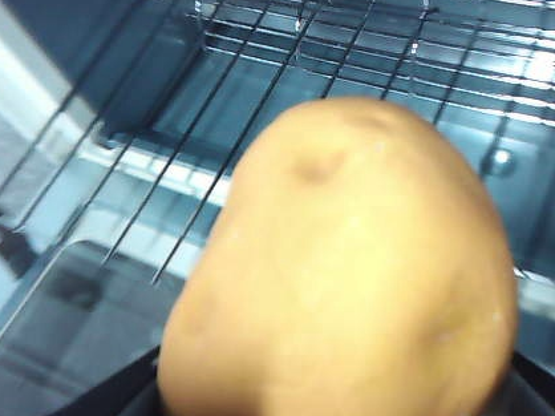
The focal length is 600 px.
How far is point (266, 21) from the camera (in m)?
0.33
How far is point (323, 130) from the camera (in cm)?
9.5
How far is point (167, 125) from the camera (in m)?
0.32
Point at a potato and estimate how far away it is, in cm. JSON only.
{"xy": [339, 336], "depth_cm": 8.1}
